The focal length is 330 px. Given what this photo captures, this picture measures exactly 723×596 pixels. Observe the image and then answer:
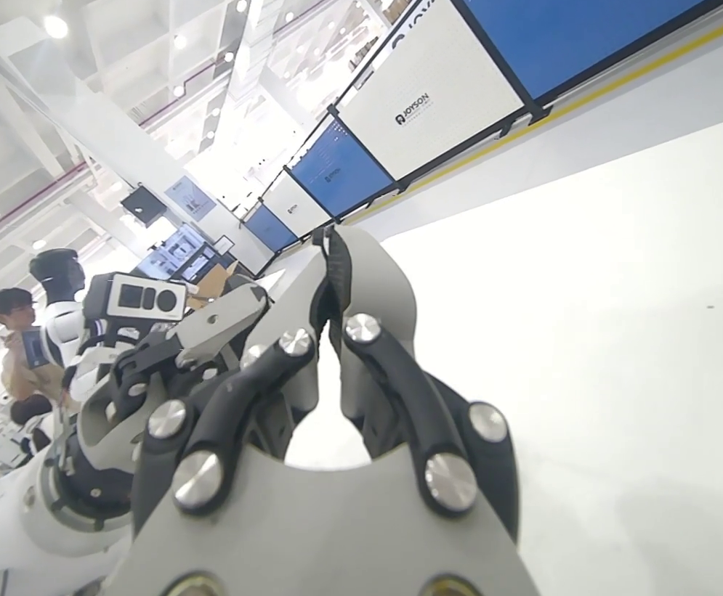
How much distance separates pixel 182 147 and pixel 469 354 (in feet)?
21.769

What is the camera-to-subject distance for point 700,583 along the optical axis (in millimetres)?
168

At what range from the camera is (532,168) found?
184.8 cm

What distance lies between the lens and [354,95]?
2.610m

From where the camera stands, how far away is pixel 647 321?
0.246m

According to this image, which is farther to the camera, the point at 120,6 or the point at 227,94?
the point at 227,94

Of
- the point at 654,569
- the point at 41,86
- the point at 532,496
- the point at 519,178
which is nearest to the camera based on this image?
the point at 654,569

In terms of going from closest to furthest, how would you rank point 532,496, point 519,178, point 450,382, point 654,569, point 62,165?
1. point 654,569
2. point 532,496
3. point 450,382
4. point 519,178
5. point 62,165

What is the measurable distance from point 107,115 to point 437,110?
3.476 metres

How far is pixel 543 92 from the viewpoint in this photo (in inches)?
76.90

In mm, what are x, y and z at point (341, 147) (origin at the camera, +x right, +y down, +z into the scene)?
(-206, -1581, 3141)

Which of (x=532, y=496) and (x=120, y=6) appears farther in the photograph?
(x=120, y=6)

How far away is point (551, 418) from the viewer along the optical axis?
0.845 ft

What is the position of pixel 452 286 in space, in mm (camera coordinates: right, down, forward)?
(123, -20, 447)

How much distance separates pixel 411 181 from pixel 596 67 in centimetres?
163.5

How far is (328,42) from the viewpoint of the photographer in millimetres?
5496

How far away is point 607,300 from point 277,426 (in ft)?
0.975

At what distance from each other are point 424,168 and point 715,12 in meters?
1.896

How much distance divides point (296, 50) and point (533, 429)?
7.233m

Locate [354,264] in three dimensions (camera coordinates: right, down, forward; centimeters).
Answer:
(-0.3, -1.2, 10.8)

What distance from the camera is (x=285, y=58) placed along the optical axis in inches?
216.01

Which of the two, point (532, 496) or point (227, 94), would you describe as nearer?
point (532, 496)

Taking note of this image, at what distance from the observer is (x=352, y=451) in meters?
0.386
